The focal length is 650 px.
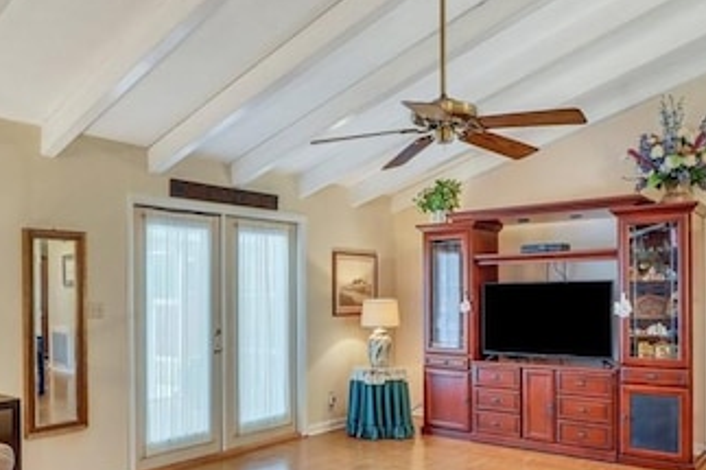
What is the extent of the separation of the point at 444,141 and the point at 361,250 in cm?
385

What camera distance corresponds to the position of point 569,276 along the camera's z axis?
611 centimetres

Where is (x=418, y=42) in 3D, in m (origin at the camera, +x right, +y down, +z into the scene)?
(0.40, -1.20, 4.22)

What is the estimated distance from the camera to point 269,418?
5.91 metres

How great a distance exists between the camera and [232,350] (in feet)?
18.2

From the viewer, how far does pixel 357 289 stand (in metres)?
6.82

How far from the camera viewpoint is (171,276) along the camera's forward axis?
5109 millimetres

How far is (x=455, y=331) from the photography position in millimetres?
6273

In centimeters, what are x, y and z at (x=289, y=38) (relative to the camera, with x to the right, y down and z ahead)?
(-38, -113, 385)

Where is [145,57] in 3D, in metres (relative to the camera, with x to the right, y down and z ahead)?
(-1.10, -0.93, 3.44)

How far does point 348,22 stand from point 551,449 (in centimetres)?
395

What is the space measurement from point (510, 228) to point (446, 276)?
824 millimetres

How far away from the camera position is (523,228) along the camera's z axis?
6515 millimetres

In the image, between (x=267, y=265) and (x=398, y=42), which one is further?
(x=267, y=265)

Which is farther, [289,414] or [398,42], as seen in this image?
[289,414]

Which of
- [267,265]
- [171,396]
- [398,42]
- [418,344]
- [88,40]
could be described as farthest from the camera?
[418,344]

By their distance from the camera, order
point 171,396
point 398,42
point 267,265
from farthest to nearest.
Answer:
point 267,265
point 171,396
point 398,42

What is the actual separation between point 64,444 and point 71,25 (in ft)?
8.86

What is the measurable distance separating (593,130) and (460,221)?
1421 millimetres

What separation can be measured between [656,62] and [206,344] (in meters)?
4.19

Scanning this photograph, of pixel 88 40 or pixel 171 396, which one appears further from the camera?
pixel 171 396

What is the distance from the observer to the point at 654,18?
4.65 metres

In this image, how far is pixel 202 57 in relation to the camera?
3.86 metres
